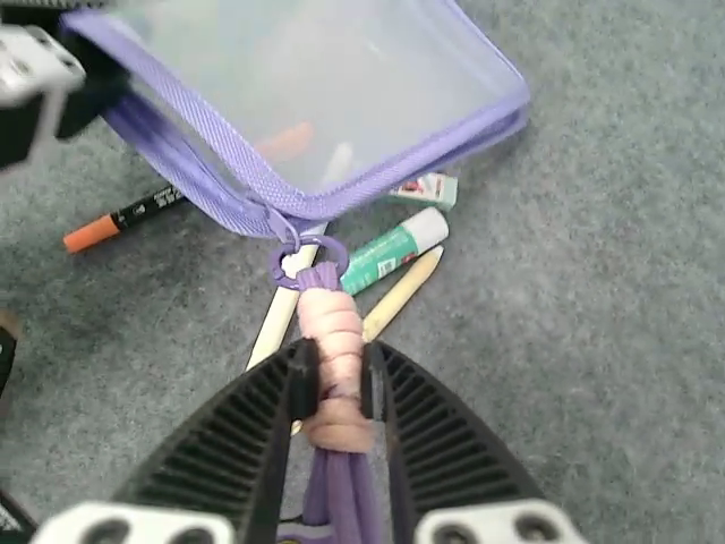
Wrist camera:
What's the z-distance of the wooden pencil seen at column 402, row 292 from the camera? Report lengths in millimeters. 275 millimeters
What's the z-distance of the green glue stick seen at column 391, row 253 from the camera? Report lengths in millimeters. 269 millimeters
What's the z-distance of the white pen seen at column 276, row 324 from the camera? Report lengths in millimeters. 263 millimeters
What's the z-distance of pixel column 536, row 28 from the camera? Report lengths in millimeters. 336 millimeters
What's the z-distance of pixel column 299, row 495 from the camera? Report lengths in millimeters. 258 millimeters
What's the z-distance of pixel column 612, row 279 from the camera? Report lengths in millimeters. 307 millimeters
